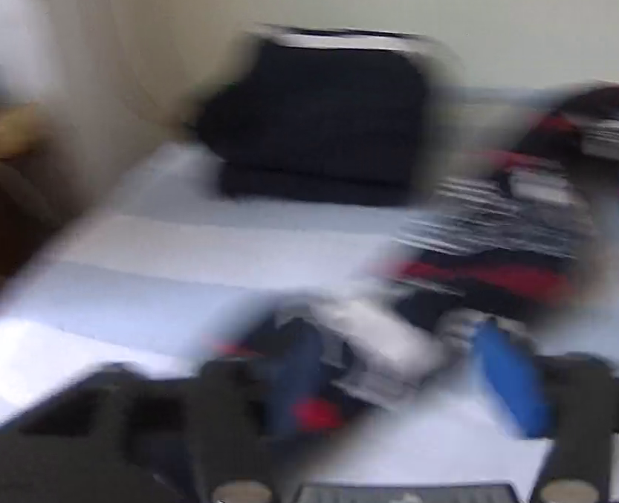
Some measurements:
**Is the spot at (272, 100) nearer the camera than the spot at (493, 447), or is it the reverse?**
The spot at (493, 447), I think.

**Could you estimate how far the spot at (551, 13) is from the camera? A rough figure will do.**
510 millimetres.

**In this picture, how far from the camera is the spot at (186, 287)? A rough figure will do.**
It's about 349 millimetres away.

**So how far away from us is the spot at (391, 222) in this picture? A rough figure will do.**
Close to 371 millimetres.

